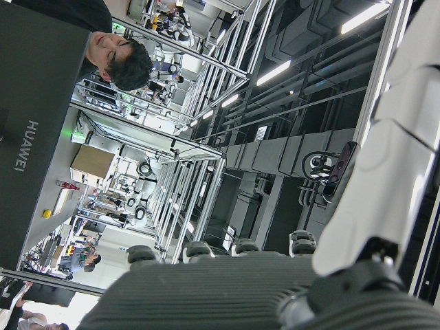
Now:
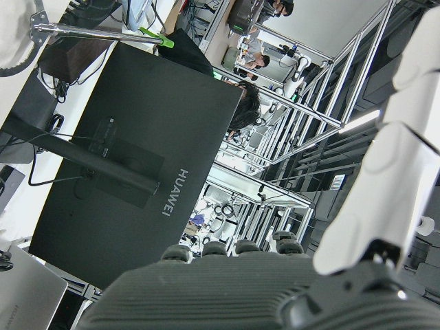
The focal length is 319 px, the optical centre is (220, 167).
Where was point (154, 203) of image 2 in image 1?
[4, 159]
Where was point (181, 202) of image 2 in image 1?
[35, 156]
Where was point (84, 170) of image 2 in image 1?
out of view
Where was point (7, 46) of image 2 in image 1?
out of view
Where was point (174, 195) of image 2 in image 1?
[25, 149]
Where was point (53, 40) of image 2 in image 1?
out of view
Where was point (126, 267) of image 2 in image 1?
out of view
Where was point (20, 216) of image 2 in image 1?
out of view
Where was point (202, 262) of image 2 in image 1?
on the gripper
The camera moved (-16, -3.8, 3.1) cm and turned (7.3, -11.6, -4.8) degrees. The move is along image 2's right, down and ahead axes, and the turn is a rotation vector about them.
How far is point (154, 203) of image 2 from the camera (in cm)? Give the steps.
In image 1: (4, 159)
Lens distortion: small
Corrected for the turn = (4, 159) rotated by (-7.3, 11.6, 4.8) degrees = (87, 185)
Shift in x = 87 - 154 = -67 px
Pixels from centre = 87 - 220 = -133 px
Depth = (focal length * move right - pixels from centre * move ahead) / shift = (319 * (-16) - (-133) * 3.1) / (-67) = (-5104 - (-412.3)) / (-67) = -4691.7 / (-67) = 70.0 cm
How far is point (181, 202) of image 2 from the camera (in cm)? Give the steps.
In image 1: (35, 156)
Lens distortion: small
Corrected for the turn = (35, 156) rotated by (-7.3, 11.6, 4.8) degrees = (113, 184)
Shift in x = 113 - 181 = -68 px
Pixels from centre = 113 - 220 = -107 px
Depth = (focal length * move right - pixels from centre * move ahead) / shift = (319 * (-16) - (-107) * 3.1) / (-68) = (-5104 - (-331.7)) / (-68) = -4772.3 / (-68) = 70.2 cm
